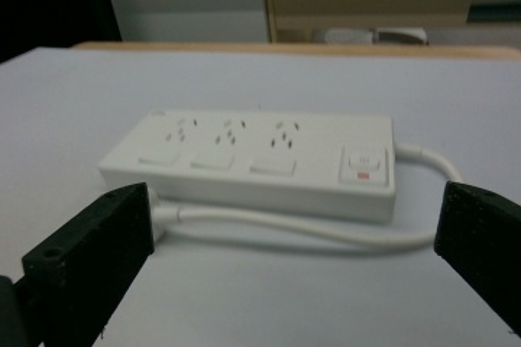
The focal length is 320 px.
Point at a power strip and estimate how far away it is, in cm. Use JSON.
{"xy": [290, 162], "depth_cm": 20.8}
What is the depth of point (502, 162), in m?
0.218
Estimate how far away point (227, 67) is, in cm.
41.5
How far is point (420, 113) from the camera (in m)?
0.276
